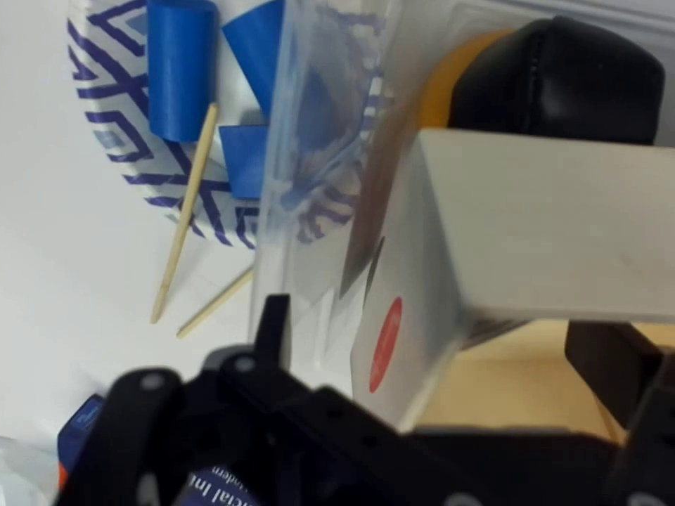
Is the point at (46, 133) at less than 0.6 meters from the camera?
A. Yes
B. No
A
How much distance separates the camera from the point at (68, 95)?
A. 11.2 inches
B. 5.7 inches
A
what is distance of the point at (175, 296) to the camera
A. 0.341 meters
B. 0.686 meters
A
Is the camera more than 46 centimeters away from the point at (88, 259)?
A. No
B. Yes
A
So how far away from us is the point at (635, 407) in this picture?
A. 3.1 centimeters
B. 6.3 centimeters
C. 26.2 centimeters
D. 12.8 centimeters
D
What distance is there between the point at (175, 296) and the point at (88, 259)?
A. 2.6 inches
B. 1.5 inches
A
